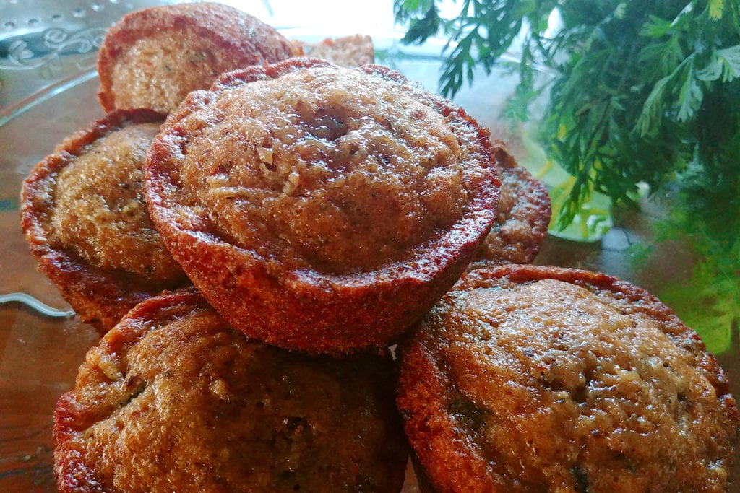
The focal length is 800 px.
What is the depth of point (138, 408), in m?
0.16
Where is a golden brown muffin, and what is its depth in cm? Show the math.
Pixel: (319, 201)
Edge pixels: (145, 185), (491, 212)
Size in pixels = √((491 − 145)² + (212 − 185)²) = 347 px
Real size ≈ 7.0 cm
Distance from the camera = focal length × real size / size in pixels = 800 × 7.0 / 347 = 16.1 cm
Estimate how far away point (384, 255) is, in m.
0.16
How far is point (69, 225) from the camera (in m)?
0.20
